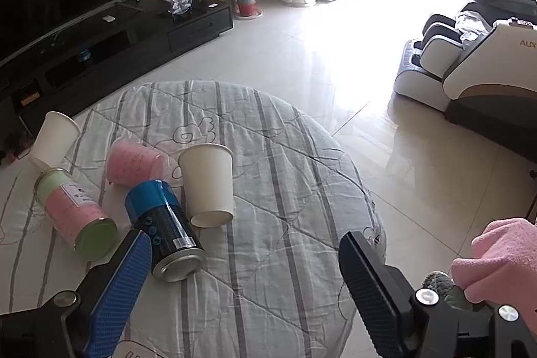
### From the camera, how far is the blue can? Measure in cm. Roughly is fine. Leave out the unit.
34

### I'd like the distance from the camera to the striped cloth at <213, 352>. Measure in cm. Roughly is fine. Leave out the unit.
28

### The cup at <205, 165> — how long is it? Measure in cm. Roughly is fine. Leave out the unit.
10

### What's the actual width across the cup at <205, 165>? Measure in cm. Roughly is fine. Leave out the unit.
6

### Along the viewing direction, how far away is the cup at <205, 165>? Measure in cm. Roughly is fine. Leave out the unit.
37

